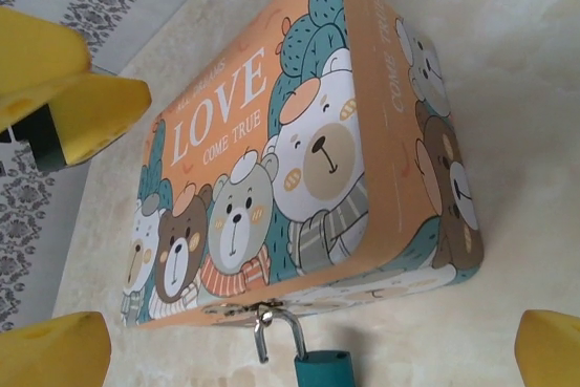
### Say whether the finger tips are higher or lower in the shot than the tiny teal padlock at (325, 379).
Higher

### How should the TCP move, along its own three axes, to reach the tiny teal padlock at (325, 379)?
0.006 m right; 0.080 m down; 0.050 m forward

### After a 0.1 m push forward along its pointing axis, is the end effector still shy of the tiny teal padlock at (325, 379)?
No

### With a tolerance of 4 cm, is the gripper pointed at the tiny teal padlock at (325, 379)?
No

